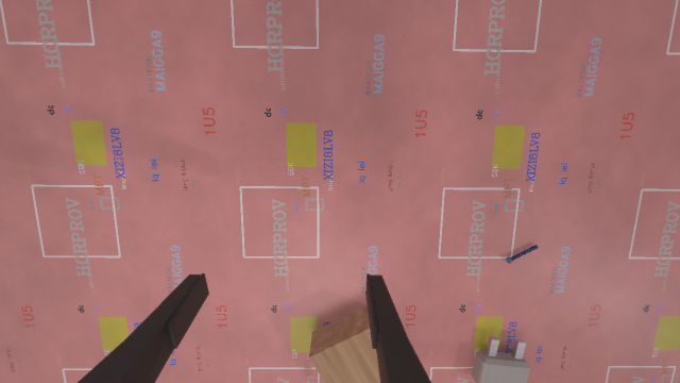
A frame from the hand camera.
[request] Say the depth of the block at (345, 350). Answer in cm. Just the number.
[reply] 20.1
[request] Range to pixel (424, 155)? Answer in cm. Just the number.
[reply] 20.7
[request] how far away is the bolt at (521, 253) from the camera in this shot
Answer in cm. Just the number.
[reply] 21.8
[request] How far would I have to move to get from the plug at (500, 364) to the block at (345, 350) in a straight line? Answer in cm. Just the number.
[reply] 12.7
